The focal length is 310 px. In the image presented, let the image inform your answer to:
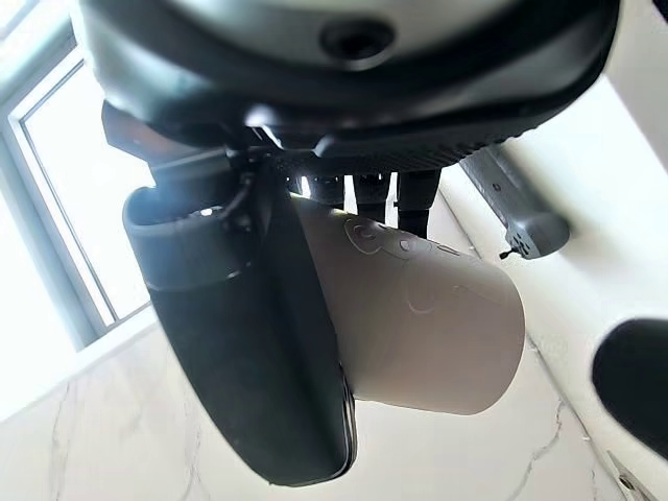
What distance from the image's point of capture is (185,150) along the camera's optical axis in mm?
56

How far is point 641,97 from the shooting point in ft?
0.528

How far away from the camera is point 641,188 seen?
191mm

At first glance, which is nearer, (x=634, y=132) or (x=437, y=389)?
(x=437, y=389)

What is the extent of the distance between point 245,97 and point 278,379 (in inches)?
2.18

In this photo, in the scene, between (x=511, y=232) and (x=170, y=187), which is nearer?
(x=170, y=187)

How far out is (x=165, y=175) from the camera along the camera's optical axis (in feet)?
0.188

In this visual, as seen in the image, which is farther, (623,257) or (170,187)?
(623,257)

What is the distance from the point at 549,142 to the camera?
0.254 metres

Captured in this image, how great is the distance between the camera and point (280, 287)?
0.064 meters

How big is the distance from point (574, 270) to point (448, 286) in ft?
1.078

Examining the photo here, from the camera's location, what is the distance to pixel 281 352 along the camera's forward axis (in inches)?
2.62

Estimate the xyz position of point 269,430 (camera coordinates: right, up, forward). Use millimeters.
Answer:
(-16, -42, 76)

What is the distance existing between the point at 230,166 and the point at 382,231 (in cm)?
6.4

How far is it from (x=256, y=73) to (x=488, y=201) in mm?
342

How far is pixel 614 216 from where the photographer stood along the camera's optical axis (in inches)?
9.09

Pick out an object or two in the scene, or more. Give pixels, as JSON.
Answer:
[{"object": "dark controller", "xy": [514, 207]}]

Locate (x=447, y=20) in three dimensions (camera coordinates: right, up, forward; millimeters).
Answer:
(15, 32, 41)
